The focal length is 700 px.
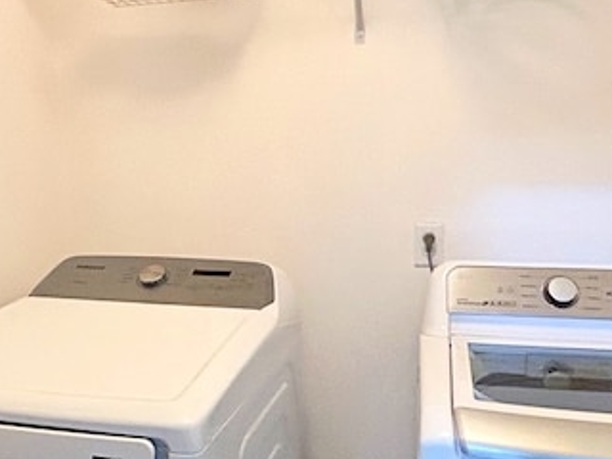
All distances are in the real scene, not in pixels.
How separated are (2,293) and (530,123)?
1400 mm

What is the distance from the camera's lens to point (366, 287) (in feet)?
6.29

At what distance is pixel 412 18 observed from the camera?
181 centimetres

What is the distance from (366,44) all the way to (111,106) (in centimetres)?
74

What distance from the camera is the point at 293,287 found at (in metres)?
1.79

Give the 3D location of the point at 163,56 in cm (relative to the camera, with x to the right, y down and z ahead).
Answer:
(-39, -48, 195)

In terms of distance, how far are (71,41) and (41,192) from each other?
44 cm

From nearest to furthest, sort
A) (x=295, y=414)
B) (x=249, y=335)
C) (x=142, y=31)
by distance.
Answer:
(x=249, y=335) < (x=295, y=414) < (x=142, y=31)

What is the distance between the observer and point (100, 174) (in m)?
2.04

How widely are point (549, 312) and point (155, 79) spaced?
3.94ft

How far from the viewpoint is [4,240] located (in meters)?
1.77

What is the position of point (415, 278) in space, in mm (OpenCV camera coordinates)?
(293, 132, 1888)

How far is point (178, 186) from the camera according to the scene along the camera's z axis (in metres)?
1.99

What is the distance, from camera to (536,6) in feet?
5.73

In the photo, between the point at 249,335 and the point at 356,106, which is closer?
the point at 249,335

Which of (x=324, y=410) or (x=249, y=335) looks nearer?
(x=249, y=335)

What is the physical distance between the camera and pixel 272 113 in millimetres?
1914

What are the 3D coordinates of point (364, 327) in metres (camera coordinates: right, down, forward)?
(0.16, 0.27, 1.93)

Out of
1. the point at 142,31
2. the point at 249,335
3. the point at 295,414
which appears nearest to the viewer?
the point at 249,335

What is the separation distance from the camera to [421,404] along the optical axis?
1.14 meters

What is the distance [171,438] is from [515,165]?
1.16m

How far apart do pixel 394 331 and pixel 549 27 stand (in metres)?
0.86
